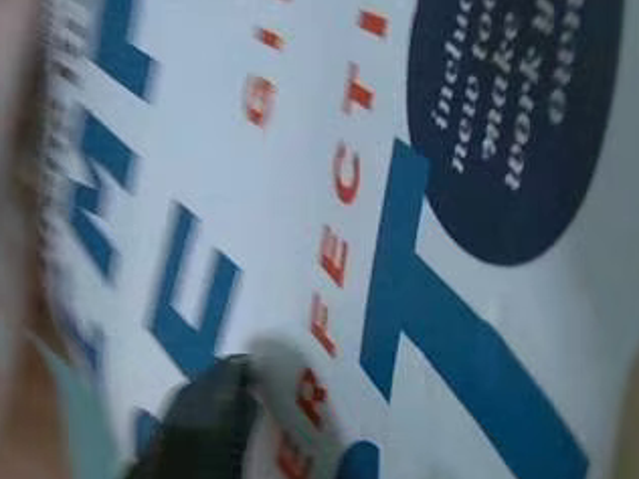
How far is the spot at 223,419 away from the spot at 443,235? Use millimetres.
32 mm
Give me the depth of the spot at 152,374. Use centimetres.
14.3 cm
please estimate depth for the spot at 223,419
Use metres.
0.088 m
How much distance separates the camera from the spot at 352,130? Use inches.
3.5 in
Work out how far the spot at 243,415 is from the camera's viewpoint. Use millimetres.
93 mm
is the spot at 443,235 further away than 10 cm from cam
no
